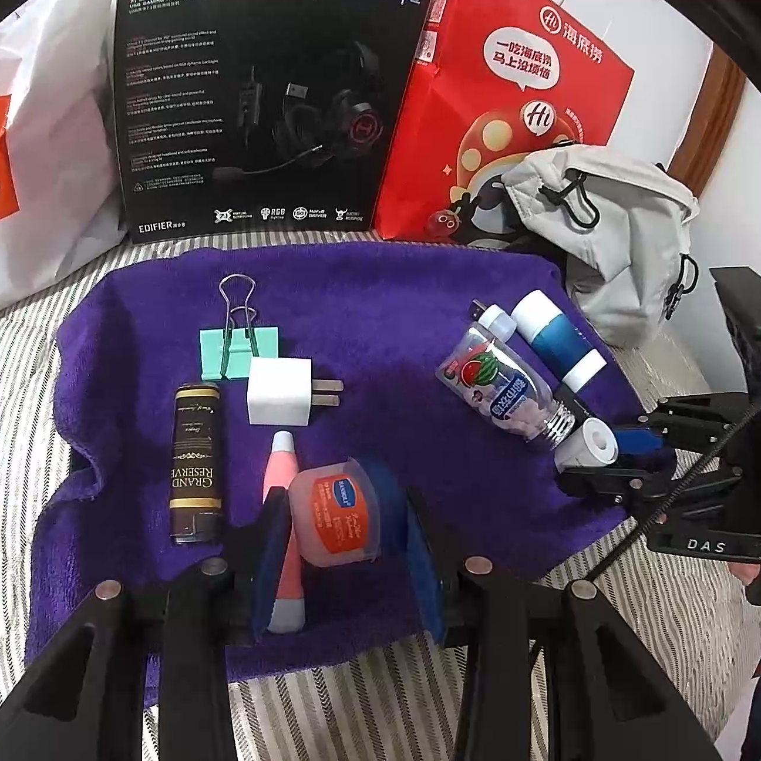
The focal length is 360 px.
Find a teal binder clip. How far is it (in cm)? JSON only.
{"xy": [238, 350], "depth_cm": 17.8}
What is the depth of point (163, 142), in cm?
18.1
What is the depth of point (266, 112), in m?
0.186
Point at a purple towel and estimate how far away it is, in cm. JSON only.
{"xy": [380, 303], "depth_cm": 23.4}
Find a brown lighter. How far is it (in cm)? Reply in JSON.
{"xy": [197, 462], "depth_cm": 14.7}
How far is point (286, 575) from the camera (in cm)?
12.6
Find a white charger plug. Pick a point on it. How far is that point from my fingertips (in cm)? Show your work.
Where the fingertips would meet: at (344, 498), depth ~ 13.1 cm
White charger plug: at (279, 393), depth ~ 15.4 cm
Ahead = object depth - fingertip depth = 15.4 - 13.1 = 2.3 cm
Right of the fingertips ~ -2.8 cm
Down from the fingertips ~ -4.0 cm
Total distance = sqrt(ahead**2 + right**2 + down**2) = sqrt(2.3**2 + (-2.8)**2 + (-4.0)**2) = 5.4 cm
